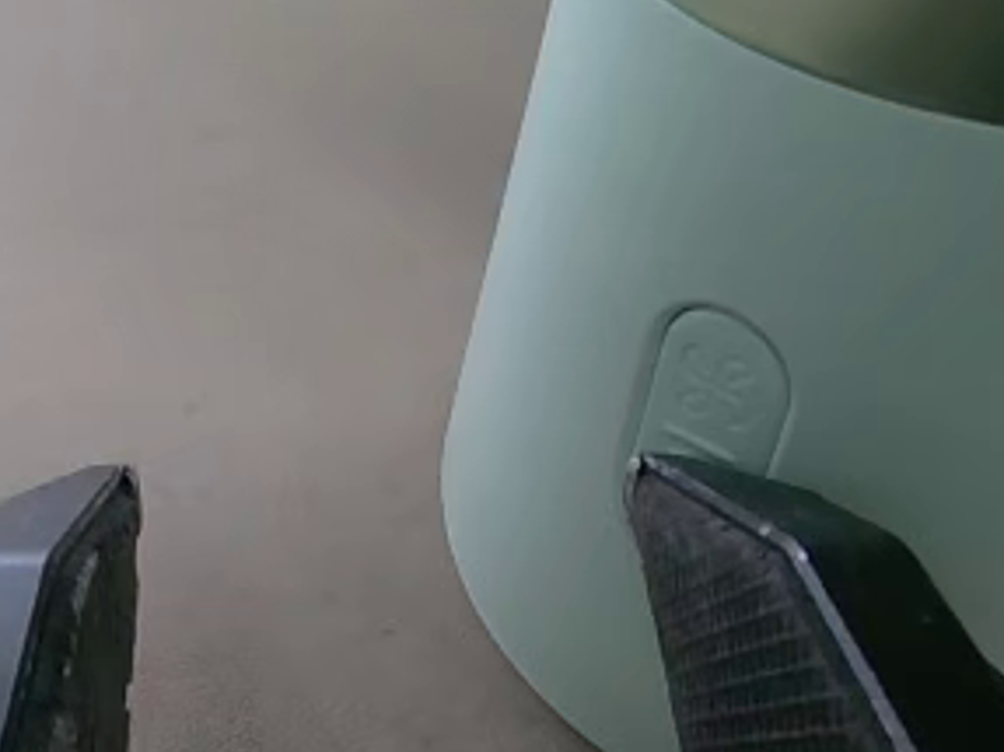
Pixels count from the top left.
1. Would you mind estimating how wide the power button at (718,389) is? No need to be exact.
Best guess: 1 cm.
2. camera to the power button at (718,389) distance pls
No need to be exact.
It's about 10 cm away.
